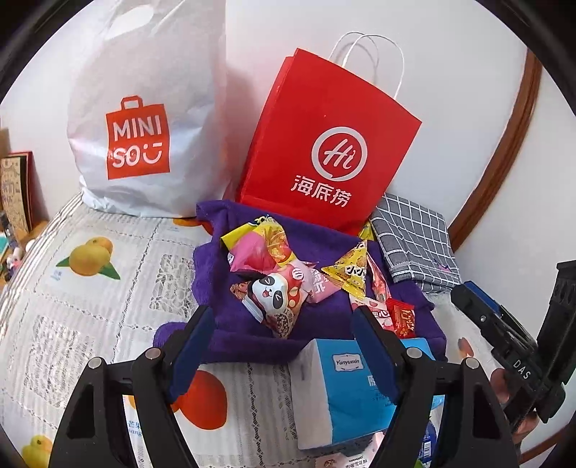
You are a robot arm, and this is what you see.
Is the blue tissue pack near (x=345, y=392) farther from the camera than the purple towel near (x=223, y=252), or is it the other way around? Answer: purple towel
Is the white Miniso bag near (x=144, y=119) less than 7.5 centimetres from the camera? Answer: nope
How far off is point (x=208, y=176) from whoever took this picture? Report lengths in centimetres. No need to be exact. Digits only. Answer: 27
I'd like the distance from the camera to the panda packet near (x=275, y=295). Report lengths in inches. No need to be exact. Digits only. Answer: 8
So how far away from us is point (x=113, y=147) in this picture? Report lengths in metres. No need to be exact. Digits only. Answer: 0.19
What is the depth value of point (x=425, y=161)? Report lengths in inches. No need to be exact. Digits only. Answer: 17
